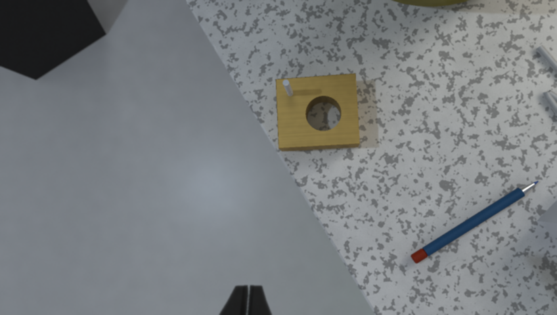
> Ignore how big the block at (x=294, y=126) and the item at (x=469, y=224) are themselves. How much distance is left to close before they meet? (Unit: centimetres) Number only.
10.2
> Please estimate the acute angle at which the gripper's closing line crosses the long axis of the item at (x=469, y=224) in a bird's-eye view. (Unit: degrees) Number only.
32
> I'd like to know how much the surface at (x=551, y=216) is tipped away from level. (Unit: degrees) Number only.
90
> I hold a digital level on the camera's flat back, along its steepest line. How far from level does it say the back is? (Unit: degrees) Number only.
9
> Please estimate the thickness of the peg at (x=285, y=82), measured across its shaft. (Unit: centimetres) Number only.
0.5
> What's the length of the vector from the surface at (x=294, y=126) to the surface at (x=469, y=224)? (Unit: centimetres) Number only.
16.9
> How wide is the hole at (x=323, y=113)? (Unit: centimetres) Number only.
3.0
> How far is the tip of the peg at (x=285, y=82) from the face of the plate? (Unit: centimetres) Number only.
3.6
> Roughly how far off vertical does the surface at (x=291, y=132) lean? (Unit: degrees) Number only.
90
